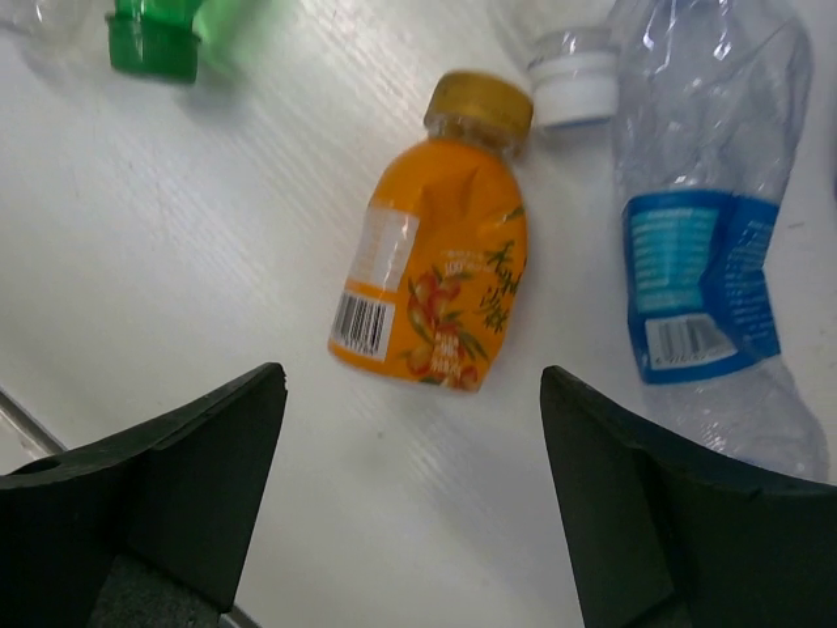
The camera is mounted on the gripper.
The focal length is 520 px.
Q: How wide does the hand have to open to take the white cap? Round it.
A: 3 centimetres.
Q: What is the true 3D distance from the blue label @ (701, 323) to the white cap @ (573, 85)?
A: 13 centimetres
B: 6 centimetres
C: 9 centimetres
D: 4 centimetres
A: C
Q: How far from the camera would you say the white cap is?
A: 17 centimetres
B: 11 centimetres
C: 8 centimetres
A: A
